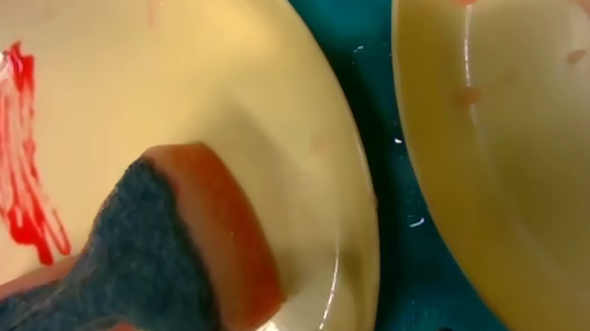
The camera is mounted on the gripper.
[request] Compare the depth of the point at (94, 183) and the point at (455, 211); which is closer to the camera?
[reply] point at (455, 211)
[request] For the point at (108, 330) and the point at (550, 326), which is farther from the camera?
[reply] point at (108, 330)
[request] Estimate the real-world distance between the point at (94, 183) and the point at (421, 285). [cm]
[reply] 10.6
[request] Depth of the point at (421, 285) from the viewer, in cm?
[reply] 11.7
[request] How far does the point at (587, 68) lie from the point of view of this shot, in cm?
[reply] 9.4
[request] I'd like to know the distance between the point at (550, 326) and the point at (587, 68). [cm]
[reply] 6.1
